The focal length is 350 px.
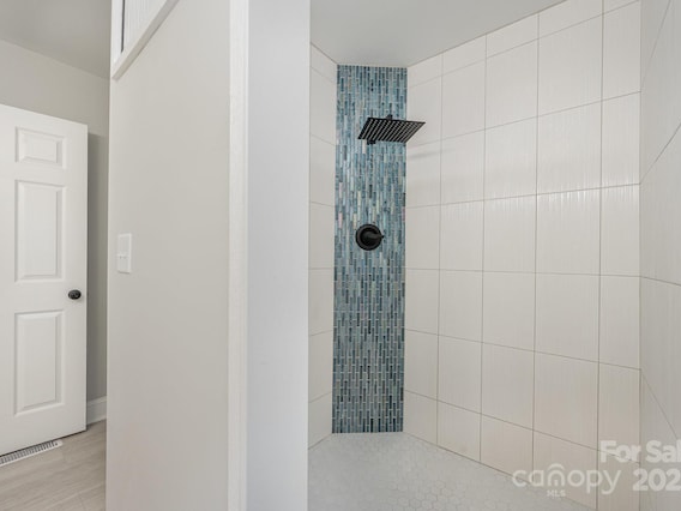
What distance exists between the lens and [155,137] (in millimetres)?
963

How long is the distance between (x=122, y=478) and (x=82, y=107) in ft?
7.53

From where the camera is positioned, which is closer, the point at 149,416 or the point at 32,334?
the point at 149,416

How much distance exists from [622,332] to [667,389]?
0.52m

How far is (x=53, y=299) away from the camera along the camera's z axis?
6.74ft

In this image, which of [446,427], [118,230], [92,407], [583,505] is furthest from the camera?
[92,407]

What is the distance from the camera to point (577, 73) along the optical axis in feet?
4.87

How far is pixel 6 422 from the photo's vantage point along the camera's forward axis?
6.15ft

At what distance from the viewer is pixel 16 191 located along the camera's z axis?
1.92m

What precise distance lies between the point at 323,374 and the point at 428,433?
0.66 meters

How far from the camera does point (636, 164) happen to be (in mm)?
1353

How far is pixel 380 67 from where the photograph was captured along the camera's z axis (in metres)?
2.01

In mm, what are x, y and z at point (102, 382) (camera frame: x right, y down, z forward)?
(-1621, 861, 2370)

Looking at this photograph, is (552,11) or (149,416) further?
(552,11)

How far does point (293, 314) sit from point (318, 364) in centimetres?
130

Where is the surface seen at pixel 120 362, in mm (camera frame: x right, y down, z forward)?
(-758, 369, 1199)

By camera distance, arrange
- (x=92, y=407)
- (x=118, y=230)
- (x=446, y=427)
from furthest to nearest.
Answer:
(x=92, y=407) → (x=446, y=427) → (x=118, y=230)

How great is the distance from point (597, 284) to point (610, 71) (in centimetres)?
87

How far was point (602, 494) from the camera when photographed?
4.65 feet

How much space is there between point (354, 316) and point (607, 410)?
119cm

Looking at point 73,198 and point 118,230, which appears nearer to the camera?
point 118,230

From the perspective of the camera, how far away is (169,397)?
0.88m

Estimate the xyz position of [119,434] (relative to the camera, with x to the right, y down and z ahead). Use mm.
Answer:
(-765, 620, 1204)
